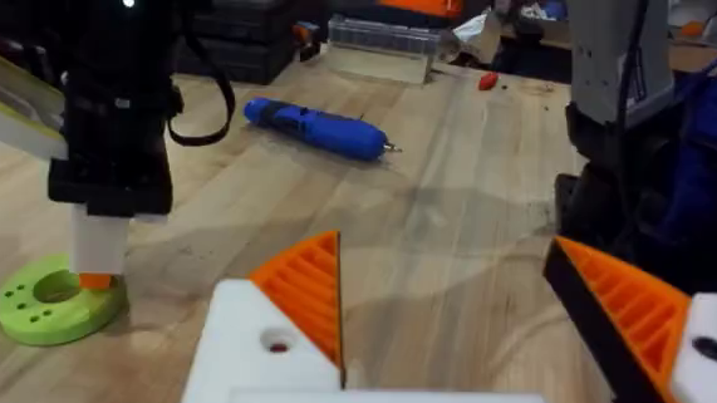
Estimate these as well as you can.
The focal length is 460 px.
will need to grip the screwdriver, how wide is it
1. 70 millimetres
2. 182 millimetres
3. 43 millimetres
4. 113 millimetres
3. 43 millimetres
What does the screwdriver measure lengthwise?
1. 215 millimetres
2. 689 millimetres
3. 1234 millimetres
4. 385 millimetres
1. 215 millimetres
